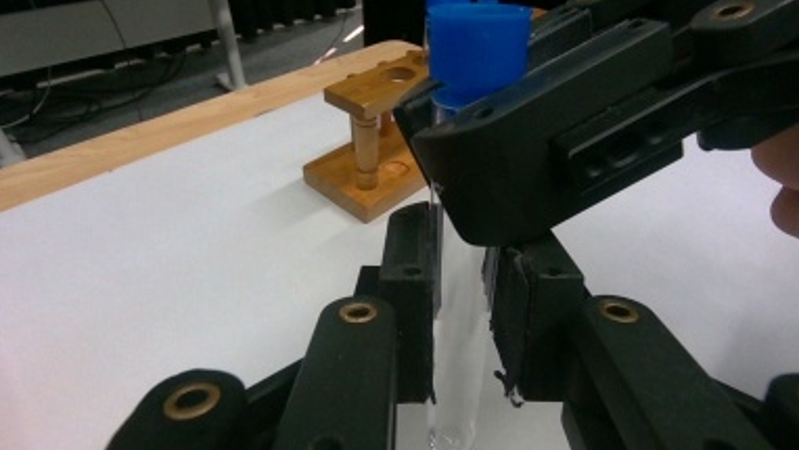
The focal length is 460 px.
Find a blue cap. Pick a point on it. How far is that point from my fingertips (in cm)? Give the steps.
Where the fingertips would meet: pixel (457, 257), depth: about 11.4 cm
Blue cap: pixel (482, 32), depth: about 6.3 cm
Ahead = object depth - fingertip depth = 6.3 - 11.4 = -5.1 cm
Right of the fingertips: about -0.1 cm
Down from the fingertips: about -3.4 cm
Straight-line distance = sqrt(ahead^2 + right^2 + down^2) = sqrt((-5.1)^2 + (-0.1)^2 + (-3.4)^2) = 6.1 cm
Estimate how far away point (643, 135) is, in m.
0.073
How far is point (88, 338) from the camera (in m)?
0.233
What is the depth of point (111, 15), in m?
1.385
